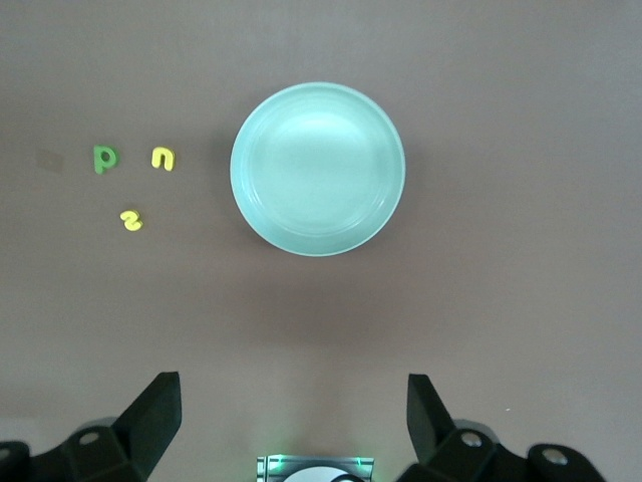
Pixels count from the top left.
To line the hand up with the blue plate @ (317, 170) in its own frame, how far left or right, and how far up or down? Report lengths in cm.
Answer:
0.7 to the right, then 11.0 up
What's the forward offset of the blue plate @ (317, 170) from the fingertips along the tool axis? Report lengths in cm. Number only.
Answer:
31.1
